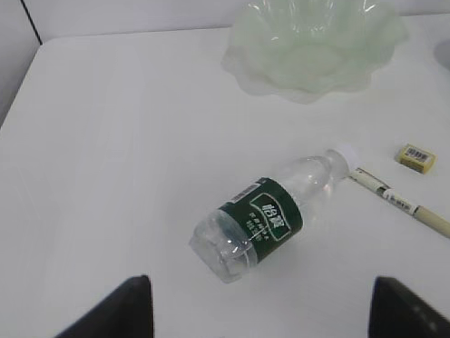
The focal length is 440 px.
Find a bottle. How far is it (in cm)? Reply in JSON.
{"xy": [260, 219], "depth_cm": 36.7}
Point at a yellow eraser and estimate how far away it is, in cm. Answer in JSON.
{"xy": [411, 155], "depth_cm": 46.5}
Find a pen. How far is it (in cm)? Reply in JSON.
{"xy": [425, 216], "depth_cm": 42.0}
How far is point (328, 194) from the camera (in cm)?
45.0
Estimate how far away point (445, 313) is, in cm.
36.5
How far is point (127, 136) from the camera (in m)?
0.519
